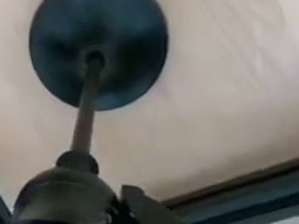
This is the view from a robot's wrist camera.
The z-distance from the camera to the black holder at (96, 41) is 226 mm.
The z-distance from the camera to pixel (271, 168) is 256 mm.
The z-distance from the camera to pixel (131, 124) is 257 mm.
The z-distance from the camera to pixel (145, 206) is 94 mm.
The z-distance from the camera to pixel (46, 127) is 264 mm.
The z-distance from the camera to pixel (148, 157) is 263 mm.
